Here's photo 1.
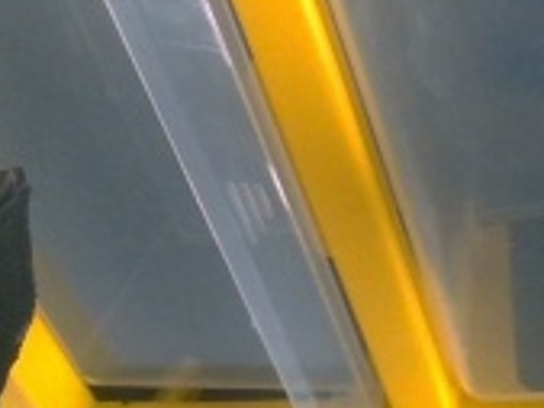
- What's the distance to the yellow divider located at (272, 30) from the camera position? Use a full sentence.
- The camera is separated from the yellow divider located at (272, 30) by 10.4 cm.
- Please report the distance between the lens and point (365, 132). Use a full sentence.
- The range from the camera to point (365, 132) is 11.3 cm.
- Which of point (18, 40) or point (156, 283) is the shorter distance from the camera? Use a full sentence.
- Of point (18, 40) and point (156, 283), the one in front from the camera's view is point (18, 40).
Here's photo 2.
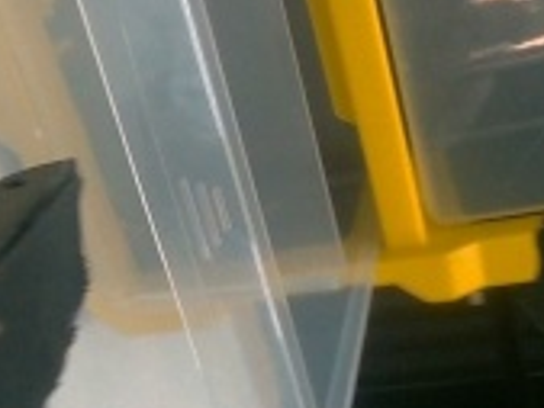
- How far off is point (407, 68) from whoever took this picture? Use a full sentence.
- From the lens, point (407, 68) is about 18.8 cm away.
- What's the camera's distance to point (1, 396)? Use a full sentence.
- Relative to the camera, point (1, 396) sits at a depth of 7.3 cm.
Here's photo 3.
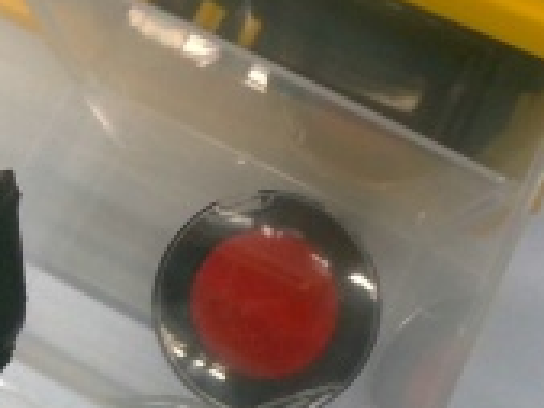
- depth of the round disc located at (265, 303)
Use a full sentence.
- Seen from the camera, the round disc located at (265, 303) lies at a depth of 19.1 cm.
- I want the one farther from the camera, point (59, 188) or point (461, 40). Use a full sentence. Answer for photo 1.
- Out of point (59, 188) and point (461, 40), the one further from the camera is point (59, 188).
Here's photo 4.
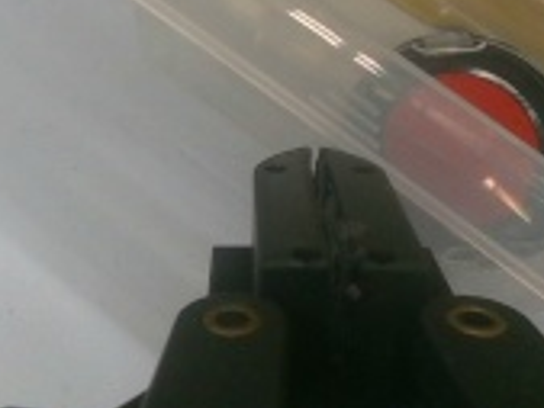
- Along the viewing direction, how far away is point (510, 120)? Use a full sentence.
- Point (510, 120) lies at roughly 18.0 cm from the camera.
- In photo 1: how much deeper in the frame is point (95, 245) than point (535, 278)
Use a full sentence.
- From the camera, point (95, 245) is more distant than point (535, 278) by 2.7 cm.
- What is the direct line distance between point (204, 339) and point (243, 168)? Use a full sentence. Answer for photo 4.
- Point (243, 168) lies at a distance from point (204, 339) of about 13.5 cm.
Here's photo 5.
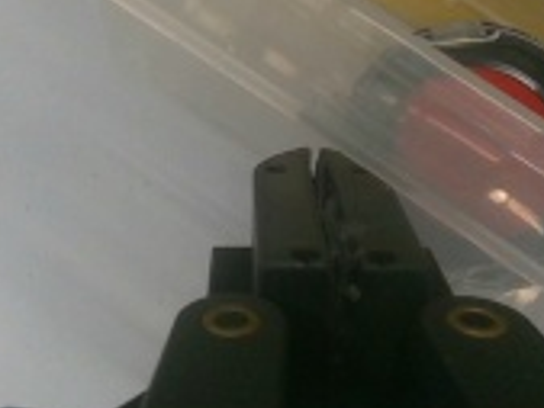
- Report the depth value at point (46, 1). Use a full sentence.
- In camera coordinates, point (46, 1) has a depth of 19.3 cm.
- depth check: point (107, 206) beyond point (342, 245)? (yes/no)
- yes
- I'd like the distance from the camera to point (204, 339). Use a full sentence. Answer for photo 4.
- The camera is separated from point (204, 339) by 7.2 cm.
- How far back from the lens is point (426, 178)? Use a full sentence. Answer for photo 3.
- Point (426, 178) appears at a camera distance of 15.2 cm.
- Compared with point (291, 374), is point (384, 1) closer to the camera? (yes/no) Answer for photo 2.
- no
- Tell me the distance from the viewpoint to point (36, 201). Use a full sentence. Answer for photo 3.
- Looking through the camera, point (36, 201) is about 23.0 cm away.
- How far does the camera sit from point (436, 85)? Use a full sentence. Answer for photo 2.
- Relative to the camera, point (436, 85) sits at a depth of 18.9 cm.
